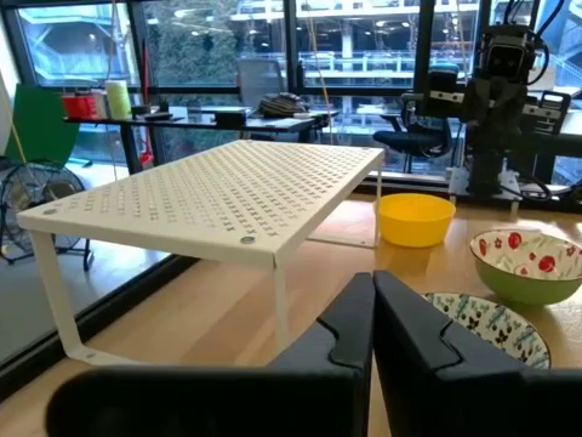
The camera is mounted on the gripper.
Q1. After a 0.14 m push forward along its pointing axis, is the end effector still shy of the white perforated rack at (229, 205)?
A1. Yes

Q2. Is the yellow bowl at (423, 228) left or right of the gripper, and by how much? In m, please.
A2. Right 0.107 m

Q3. If you want to line up with the white perforated rack, is it a left or a right move?
A3. Left

Q4. Estimate how much forward motion is left before the fingertips draw even with the yellow bowl at (423, 228). In m, please.
A4. 0.407 m

